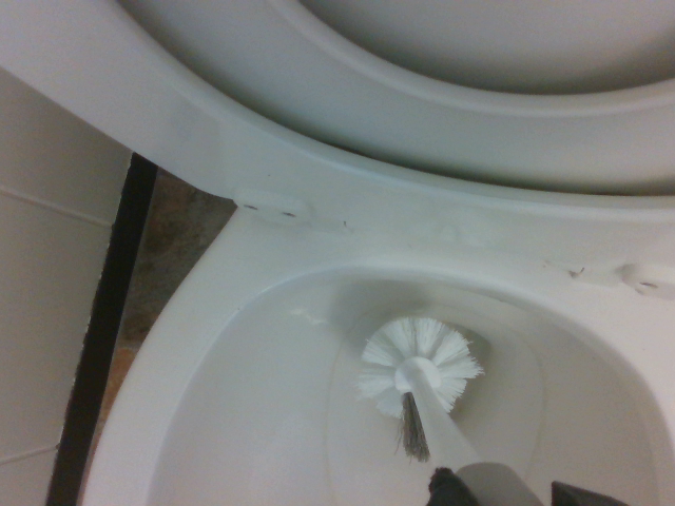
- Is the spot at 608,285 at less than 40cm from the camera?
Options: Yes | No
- Yes
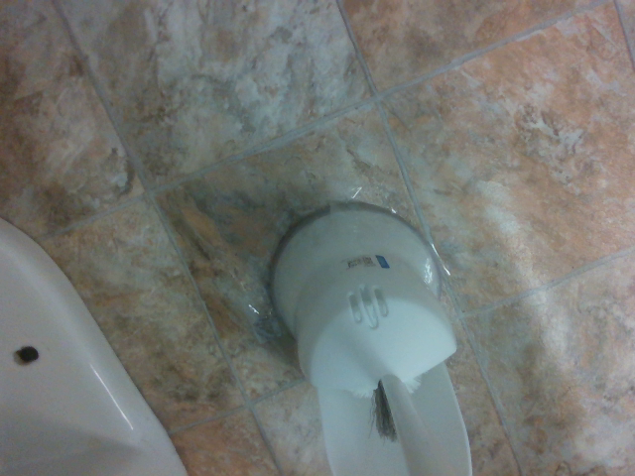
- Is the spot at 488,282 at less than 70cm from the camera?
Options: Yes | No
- Yes
